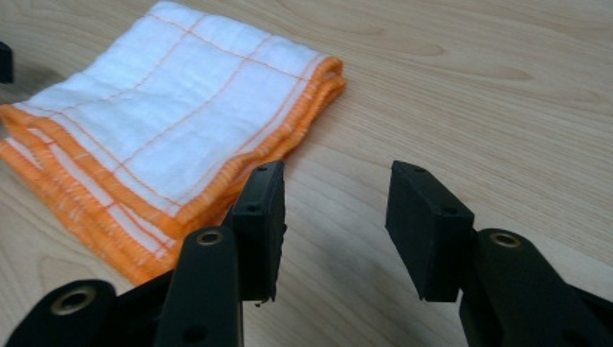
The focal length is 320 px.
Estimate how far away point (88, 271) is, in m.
0.14
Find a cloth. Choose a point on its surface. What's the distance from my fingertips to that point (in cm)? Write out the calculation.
Where the fingertips would meet: at (330, 191), depth: about 11.2 cm
Cloth: at (136, 145), depth: about 14.3 cm
Ahead = object depth - fingertip depth = 14.3 - 11.2 = 3.1 cm
Right of the fingertips: about -8.6 cm
Down from the fingertips: about -1.9 cm
Straight-line distance = sqrt(ahead^2 + right^2 + down^2) = sqrt(3.1^2 + (-8.6)^2 + (-1.9)^2) = 9.3 cm
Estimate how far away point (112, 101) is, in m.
0.17
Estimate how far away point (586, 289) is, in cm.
11.7
